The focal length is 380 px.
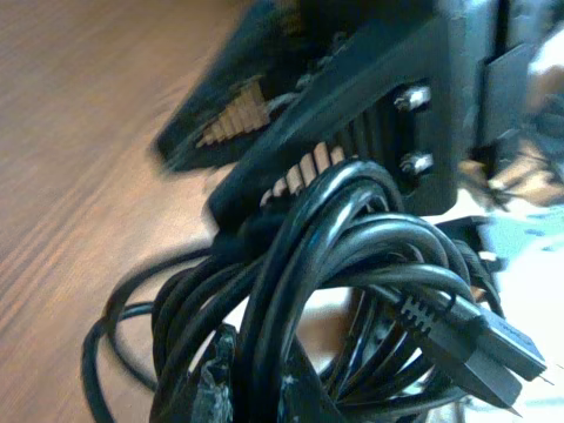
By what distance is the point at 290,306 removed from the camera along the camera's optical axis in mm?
81

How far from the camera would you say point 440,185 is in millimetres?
127

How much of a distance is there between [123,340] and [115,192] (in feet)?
0.499

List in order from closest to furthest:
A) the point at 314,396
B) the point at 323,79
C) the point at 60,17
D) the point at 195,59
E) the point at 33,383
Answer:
the point at 314,396 < the point at 323,79 < the point at 33,383 < the point at 60,17 < the point at 195,59

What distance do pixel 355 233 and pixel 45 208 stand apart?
0.353 metres

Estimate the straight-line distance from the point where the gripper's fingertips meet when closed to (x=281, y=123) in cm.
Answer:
6.0

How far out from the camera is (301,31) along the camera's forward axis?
0.504 ft

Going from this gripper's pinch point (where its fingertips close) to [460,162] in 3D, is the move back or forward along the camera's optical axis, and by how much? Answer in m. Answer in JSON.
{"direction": "forward", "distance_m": 0.028}

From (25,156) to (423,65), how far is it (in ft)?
1.290

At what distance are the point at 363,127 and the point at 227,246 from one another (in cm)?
5.6

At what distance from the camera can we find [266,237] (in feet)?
0.366

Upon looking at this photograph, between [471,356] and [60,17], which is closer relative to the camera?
[471,356]

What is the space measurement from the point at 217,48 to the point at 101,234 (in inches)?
15.03

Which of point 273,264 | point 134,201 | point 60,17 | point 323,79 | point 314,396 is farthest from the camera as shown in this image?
point 60,17

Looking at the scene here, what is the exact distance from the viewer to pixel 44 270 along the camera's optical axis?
32.2 cm

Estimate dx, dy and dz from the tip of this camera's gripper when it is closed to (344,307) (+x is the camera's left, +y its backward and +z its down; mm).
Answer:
(-81, -372, 82)

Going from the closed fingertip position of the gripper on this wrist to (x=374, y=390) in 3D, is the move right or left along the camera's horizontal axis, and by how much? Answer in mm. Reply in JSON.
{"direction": "right", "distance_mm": 38}

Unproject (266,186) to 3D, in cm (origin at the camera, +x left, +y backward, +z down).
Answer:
(0.5, -11.2, -0.7)

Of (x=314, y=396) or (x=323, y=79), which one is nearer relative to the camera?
(x=314, y=396)

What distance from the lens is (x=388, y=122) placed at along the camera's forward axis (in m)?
0.119

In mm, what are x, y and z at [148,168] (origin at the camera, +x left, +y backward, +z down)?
(153, -430, -49)

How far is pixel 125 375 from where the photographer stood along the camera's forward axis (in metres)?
0.312

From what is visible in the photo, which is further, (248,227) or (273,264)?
(248,227)

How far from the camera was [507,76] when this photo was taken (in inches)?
4.83

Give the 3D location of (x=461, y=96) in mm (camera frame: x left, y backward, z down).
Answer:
(-52, -112, -33)

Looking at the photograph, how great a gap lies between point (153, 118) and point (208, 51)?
0.189 m

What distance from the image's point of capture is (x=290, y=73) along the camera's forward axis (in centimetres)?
16.0
